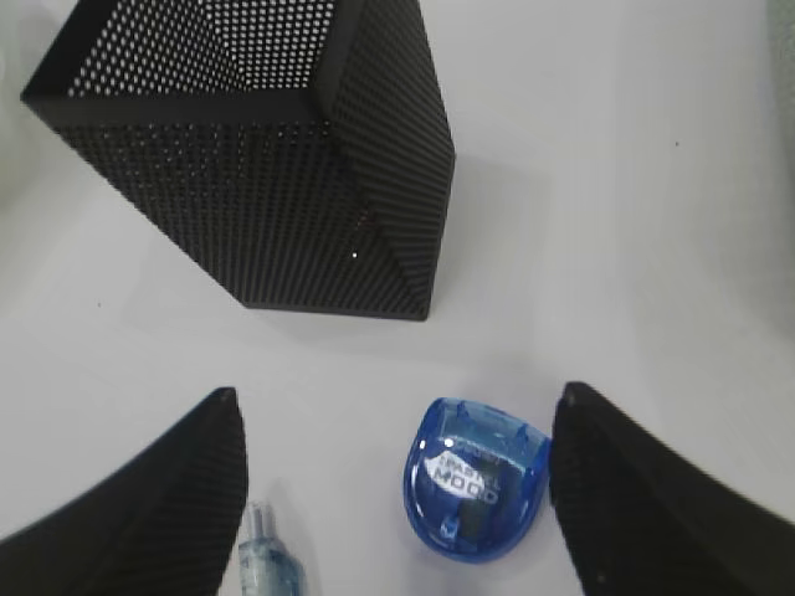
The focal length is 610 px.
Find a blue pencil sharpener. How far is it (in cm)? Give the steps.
Location: (478, 496)
Edges: (445, 556), (500, 410)
Apparent size = sqrt((500 - 445)**2 + (556 - 410)**2) = 156 px
Real size ~ 4.1 cm
Depth = focal length * real size / apparent size = 610 * 4.1 / 156 = 16.0 cm
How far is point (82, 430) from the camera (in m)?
0.222
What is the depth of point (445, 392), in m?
0.195
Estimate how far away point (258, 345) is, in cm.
22.0
